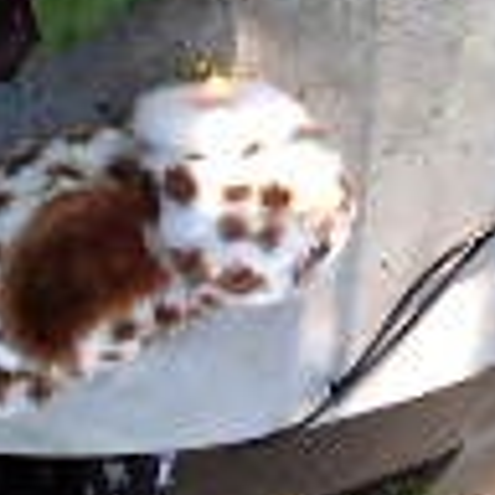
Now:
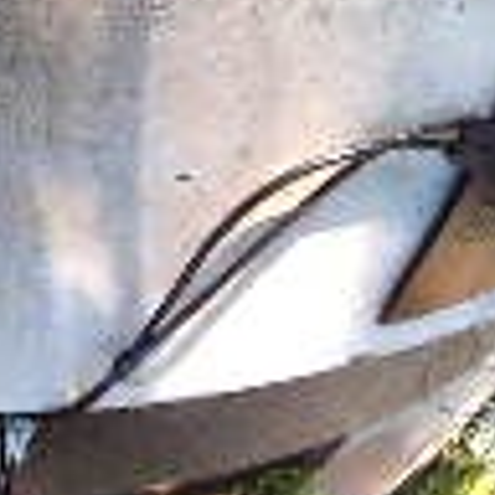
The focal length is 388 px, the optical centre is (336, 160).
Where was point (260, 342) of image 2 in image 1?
[420, 365]
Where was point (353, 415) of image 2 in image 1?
[469, 424]
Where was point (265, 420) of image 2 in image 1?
[392, 435]
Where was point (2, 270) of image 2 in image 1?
[258, 340]
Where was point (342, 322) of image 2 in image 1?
[479, 342]
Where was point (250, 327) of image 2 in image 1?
[416, 355]
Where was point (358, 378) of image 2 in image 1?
[481, 388]
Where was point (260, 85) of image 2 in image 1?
[430, 202]
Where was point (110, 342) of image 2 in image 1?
[325, 378]
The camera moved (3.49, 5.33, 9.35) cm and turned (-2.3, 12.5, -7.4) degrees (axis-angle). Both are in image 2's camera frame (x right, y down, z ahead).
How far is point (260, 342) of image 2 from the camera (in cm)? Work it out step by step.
In image 1: (420, 365)
Lens distortion: too large to triangulate
Estimated depth ≈ 25.9 cm
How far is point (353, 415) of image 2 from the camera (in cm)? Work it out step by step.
In image 1: (469, 424)
Lens distortion: too large to triangulate
Estimated depth ≈ 176.1 cm
